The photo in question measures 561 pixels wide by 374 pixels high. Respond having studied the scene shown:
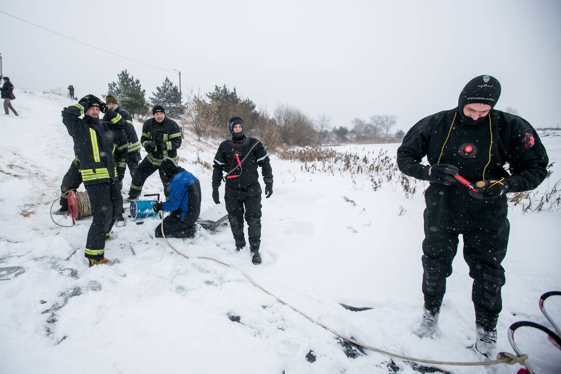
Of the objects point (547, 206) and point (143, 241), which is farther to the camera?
point (547, 206)

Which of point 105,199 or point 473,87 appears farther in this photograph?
point 105,199

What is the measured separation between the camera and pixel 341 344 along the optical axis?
200cm

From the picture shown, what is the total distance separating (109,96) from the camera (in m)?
4.22

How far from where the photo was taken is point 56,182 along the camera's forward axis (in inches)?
190

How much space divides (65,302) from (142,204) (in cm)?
224

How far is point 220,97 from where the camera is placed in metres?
23.7

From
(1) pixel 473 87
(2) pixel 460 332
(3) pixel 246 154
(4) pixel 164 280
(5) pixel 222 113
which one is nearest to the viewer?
(1) pixel 473 87

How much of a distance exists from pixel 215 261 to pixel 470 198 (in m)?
2.79

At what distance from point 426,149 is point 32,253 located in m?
4.44

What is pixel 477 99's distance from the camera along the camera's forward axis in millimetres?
1683

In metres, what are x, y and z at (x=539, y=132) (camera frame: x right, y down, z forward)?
(17.47, -3.69, 15.63)

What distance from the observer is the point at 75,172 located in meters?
3.60

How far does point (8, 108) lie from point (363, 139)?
181ft

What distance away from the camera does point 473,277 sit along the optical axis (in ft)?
6.36

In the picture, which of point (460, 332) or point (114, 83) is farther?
point (114, 83)

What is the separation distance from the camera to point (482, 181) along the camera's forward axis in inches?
66.3

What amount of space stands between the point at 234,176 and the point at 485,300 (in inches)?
112

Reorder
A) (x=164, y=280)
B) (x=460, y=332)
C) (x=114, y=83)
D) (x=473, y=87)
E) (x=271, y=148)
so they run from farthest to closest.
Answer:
(x=114, y=83)
(x=271, y=148)
(x=164, y=280)
(x=460, y=332)
(x=473, y=87)

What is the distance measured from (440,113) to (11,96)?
12259 millimetres

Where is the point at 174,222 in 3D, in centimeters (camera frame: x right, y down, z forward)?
(-168, 56, 368)

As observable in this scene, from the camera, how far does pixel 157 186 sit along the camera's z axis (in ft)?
20.0

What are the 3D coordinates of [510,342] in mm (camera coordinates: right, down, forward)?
(1520, 1023, 1532)
